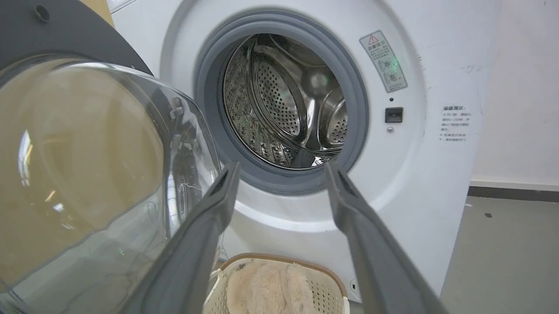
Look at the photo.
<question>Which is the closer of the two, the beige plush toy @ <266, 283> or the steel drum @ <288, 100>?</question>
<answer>the beige plush toy</answer>
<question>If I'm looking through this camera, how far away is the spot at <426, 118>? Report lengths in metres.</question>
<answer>0.268 m</answer>
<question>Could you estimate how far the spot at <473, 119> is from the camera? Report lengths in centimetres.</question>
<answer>24.7 cm</answer>
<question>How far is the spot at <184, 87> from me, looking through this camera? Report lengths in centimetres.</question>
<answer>43.5 cm</answer>
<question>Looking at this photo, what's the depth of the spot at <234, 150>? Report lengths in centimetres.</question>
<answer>50.8 cm</answer>
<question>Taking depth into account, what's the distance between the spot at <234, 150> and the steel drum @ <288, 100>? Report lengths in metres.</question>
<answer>0.334 m</answer>
